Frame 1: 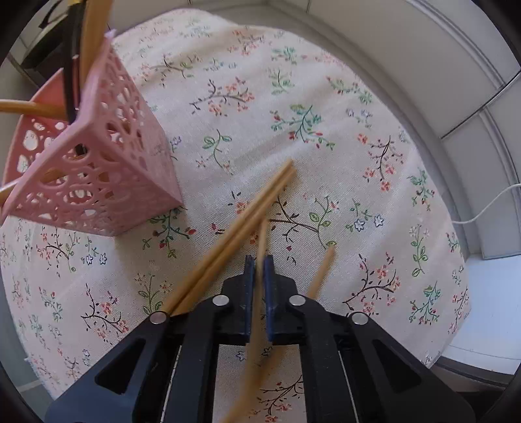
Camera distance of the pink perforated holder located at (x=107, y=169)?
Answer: 5.9 cm
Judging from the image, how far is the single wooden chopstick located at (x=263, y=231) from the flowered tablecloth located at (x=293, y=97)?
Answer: 12.0 cm
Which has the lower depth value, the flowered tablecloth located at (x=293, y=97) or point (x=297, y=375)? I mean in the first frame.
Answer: point (x=297, y=375)
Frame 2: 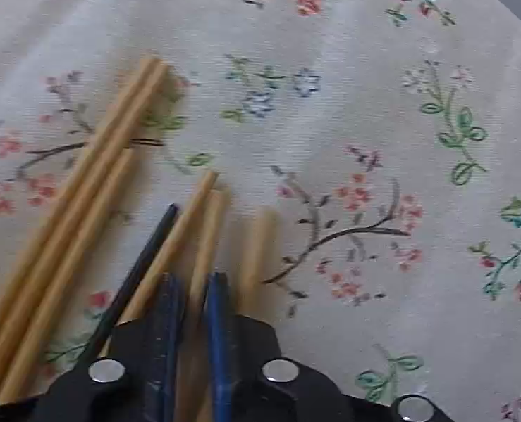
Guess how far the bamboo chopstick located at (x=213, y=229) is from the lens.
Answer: 12.9 cm
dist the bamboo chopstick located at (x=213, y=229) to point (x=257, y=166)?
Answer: 2.4 cm
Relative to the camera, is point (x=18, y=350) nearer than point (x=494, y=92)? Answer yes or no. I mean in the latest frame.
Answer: yes
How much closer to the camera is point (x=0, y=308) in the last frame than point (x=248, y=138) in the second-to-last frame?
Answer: 2.8 cm
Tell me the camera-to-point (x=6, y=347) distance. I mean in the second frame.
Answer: 11.4 cm
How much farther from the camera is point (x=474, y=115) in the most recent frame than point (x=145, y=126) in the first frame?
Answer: 5.4 cm
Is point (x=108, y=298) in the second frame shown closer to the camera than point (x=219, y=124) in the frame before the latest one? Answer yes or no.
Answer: yes
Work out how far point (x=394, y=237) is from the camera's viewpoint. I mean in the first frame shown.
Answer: 13.4 cm
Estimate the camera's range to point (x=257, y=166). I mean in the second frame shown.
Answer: 13.4 cm
